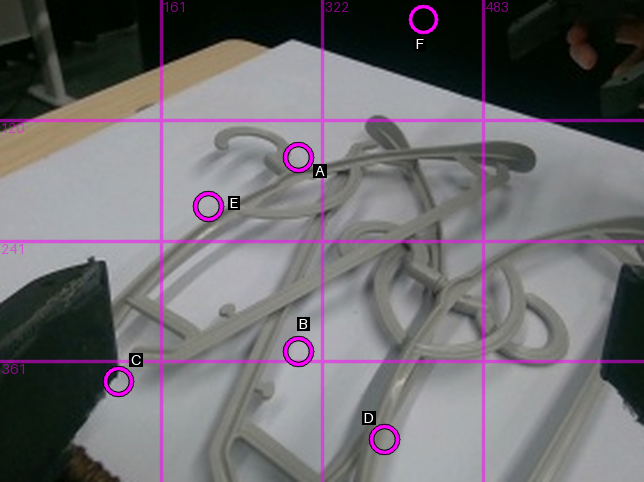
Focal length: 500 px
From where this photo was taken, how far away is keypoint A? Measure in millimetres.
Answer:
476 mm.
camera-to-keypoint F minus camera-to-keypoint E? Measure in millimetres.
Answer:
481 mm.
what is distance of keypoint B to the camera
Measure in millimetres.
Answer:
305 mm.
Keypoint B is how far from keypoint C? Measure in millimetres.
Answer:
104 mm.
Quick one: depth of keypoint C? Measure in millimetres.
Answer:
275 mm.
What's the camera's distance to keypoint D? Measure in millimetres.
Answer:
260 mm.
